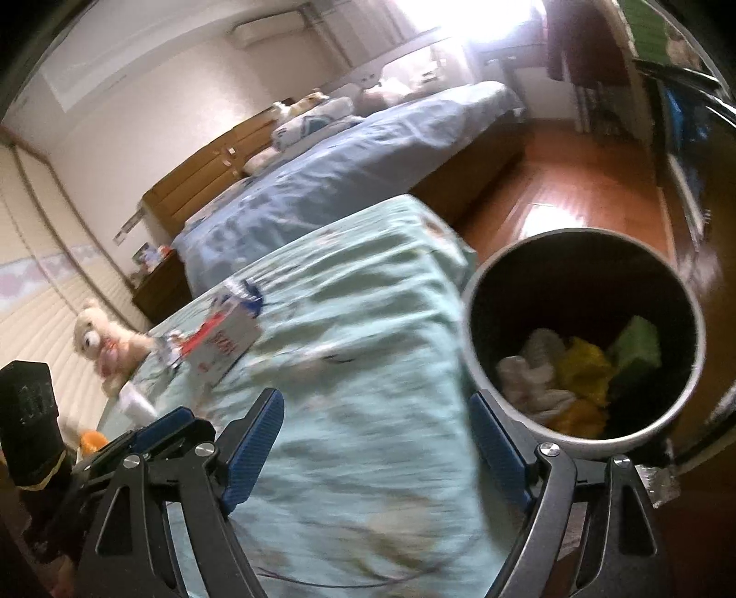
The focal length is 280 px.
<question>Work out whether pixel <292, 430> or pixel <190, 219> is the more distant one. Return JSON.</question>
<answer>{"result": "pixel <190, 219>"}</answer>
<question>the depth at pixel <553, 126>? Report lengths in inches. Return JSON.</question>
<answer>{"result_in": 60.5}</answer>
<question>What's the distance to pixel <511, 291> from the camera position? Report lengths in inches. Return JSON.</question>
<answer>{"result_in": 9.5}</answer>
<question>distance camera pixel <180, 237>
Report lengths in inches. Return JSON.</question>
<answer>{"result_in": 66.5}</answer>
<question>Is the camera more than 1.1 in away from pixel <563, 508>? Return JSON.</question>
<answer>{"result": true}</answer>
